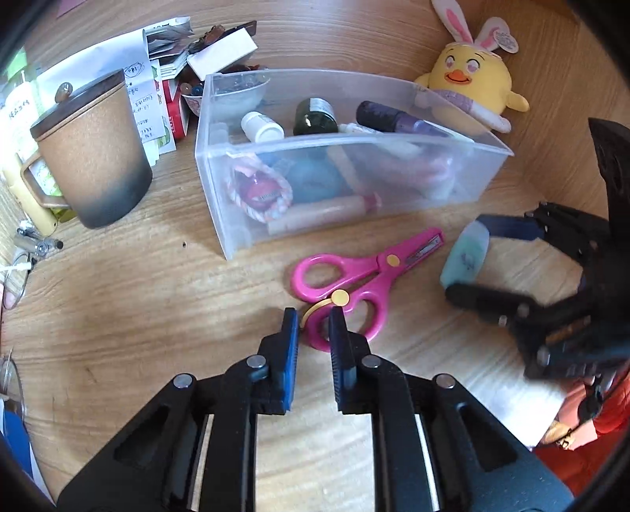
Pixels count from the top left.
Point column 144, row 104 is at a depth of 0.16 m.
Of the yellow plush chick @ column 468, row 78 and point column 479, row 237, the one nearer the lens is point column 479, row 237.
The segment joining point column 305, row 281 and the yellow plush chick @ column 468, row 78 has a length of 0.38 m.
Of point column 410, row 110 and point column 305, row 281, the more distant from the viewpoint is point column 410, row 110.
